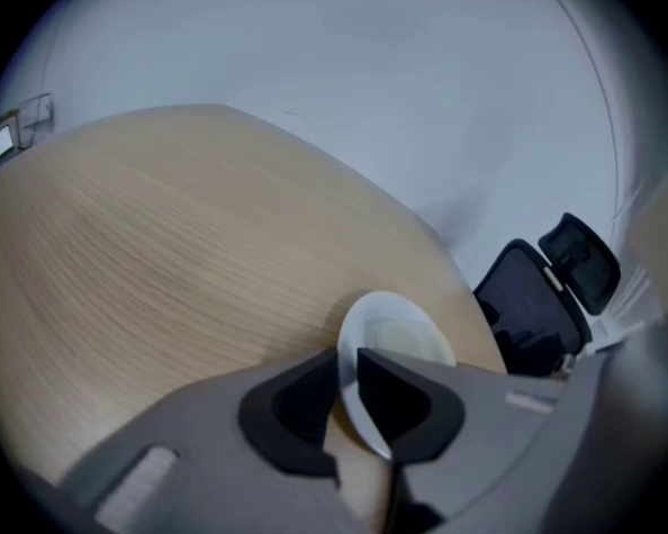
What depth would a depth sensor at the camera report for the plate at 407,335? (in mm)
about 164 millimeters
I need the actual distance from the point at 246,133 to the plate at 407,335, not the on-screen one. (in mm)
about 488 millimeters
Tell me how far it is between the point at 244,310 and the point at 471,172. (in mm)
about 805 millimeters
